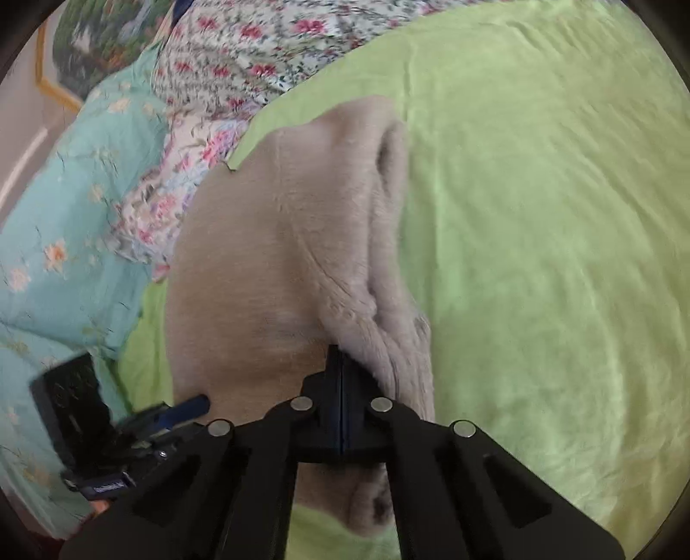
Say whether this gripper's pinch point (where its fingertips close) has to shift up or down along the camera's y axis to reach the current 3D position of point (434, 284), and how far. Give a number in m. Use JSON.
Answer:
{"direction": "up", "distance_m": 0.035}

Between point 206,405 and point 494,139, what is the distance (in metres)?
0.287

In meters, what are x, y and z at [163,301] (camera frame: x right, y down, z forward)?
(-0.356, 0.039, 0.438)

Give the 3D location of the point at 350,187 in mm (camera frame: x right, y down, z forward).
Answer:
(4, -44, 117)

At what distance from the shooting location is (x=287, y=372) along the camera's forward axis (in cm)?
13.4

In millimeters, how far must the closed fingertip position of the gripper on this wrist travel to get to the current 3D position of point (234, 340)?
64

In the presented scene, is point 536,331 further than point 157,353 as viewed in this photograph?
No

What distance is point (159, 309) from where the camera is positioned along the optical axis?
16.77 inches

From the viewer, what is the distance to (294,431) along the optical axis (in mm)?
70

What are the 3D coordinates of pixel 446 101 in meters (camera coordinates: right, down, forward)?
(0.090, -0.157, 0.176)

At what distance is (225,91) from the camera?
0.449 metres

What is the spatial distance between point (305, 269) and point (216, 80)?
0.610 meters

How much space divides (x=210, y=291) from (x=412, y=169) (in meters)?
0.157

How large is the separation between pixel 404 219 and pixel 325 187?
0.055 meters

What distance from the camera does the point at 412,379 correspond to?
94mm

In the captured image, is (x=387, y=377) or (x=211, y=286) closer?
(x=387, y=377)

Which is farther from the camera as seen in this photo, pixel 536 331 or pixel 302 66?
pixel 302 66

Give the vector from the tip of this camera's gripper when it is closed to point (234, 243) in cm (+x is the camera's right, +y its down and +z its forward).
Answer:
(-6.8, -6.0, 2.3)

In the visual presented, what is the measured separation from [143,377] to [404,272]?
479 mm

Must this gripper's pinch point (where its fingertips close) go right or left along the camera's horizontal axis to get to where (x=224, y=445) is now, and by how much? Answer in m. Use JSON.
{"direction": "left", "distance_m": 0.034}

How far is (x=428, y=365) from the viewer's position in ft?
0.344

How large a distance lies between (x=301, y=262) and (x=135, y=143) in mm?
677

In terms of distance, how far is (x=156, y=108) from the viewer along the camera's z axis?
0.450 metres

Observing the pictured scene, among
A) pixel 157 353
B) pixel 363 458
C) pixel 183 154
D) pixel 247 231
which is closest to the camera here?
pixel 363 458

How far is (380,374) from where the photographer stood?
0.092 meters

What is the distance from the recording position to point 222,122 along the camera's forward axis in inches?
19.21

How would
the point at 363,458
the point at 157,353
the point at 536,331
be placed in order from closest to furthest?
the point at 363,458
the point at 536,331
the point at 157,353
